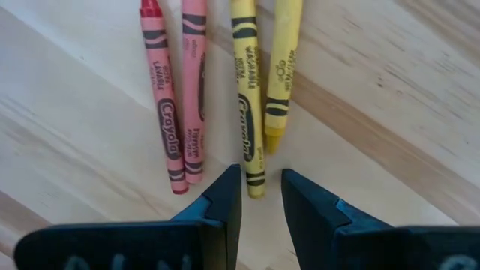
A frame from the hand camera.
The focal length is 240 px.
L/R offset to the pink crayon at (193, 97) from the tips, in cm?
Left: 3.1cm

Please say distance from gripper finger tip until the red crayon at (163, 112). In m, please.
0.053m

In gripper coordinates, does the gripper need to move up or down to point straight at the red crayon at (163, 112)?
Up

